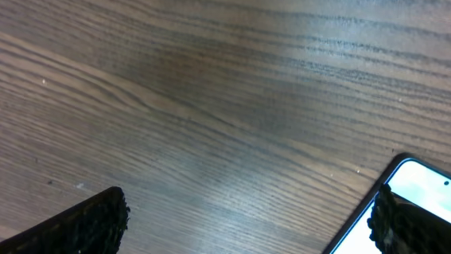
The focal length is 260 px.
What is the projected distance from the fingertips to the phone near 436,191 along the approach direction? Use centimetres. Format: JSON
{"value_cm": 6.9}
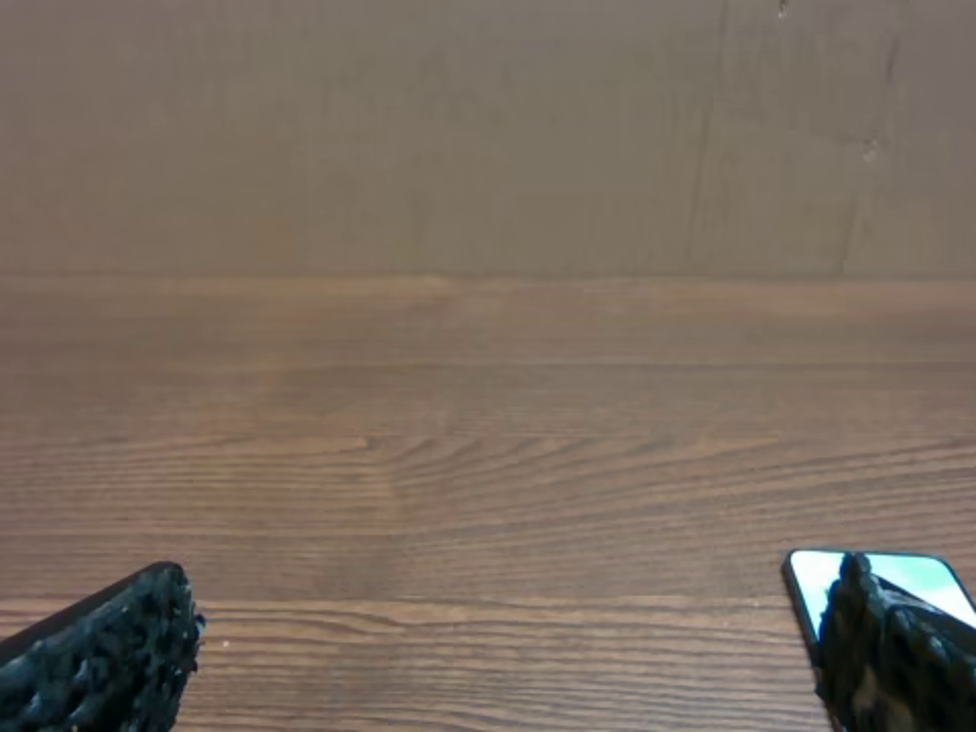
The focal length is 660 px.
What is the projected distance from the fingertips to the phone near 918,572 along the approach direction? Use centimetres. Format: JSON
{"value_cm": 15.9}
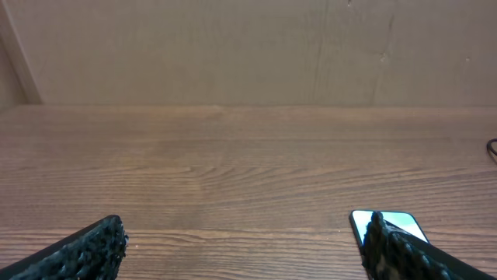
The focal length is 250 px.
What is the projected distance from the fingertips to the phone near 401,218 along the approach direction? Use centimetres. Format: JSON
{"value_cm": 15.8}
